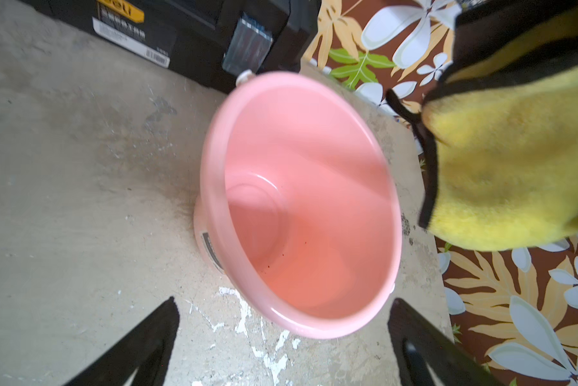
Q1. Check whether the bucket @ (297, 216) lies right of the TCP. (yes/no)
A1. yes

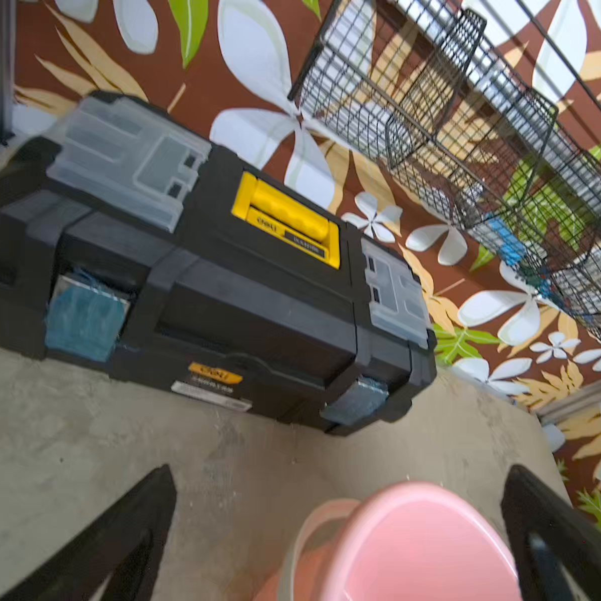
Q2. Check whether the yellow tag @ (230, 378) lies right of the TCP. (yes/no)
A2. no

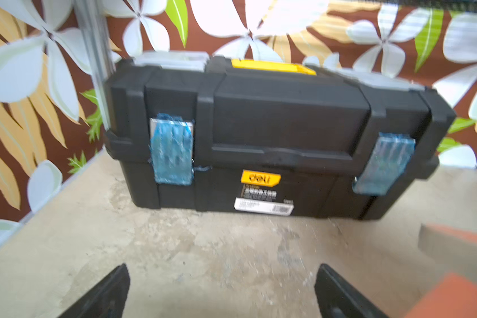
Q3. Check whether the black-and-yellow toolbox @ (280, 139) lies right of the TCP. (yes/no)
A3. yes

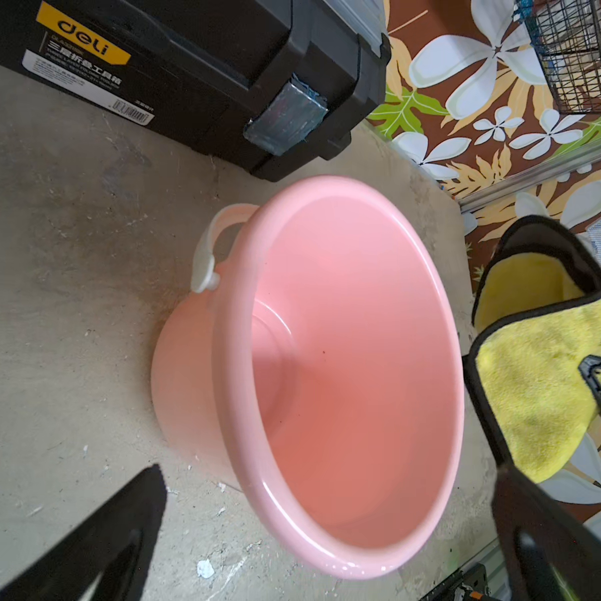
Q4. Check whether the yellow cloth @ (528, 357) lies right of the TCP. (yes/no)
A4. yes

